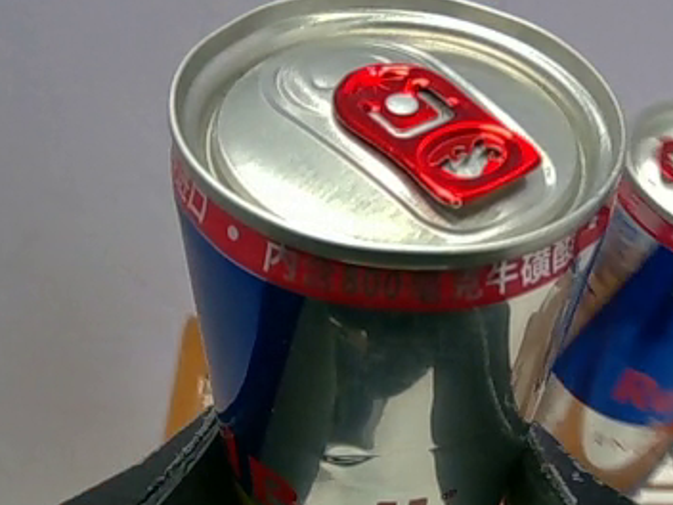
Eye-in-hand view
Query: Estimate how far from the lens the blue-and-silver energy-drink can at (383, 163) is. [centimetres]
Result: 8.2
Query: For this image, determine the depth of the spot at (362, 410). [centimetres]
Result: 8.9
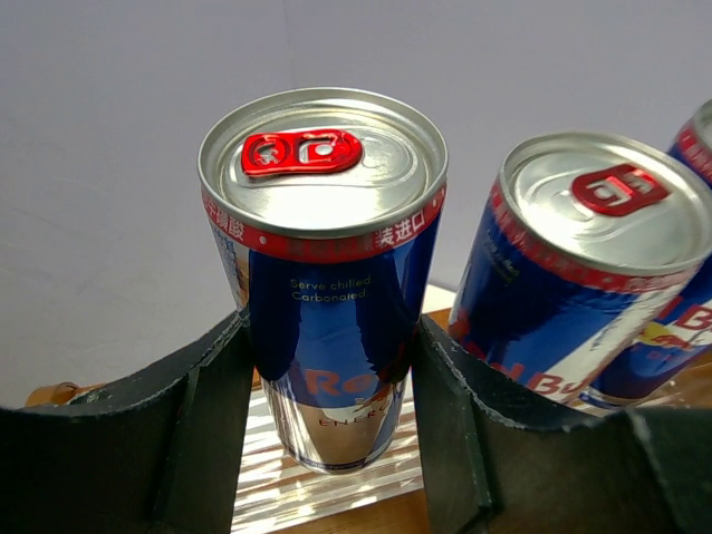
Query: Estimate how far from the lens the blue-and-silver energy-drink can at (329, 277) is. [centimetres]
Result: 8.2
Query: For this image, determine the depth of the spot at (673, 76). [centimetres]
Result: 35.0
